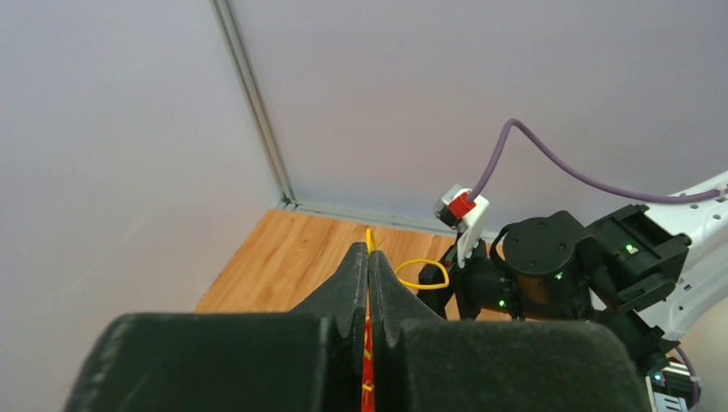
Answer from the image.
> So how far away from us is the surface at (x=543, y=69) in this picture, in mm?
About 620 millimetres.
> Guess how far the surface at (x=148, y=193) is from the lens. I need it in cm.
About 64.2 centimetres.
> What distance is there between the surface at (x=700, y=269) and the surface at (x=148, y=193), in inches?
About 32.0 inches.
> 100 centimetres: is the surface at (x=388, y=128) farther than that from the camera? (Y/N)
N.
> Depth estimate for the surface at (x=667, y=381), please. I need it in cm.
About 55.9 centimetres.
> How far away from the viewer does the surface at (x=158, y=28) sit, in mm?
About 613 millimetres.
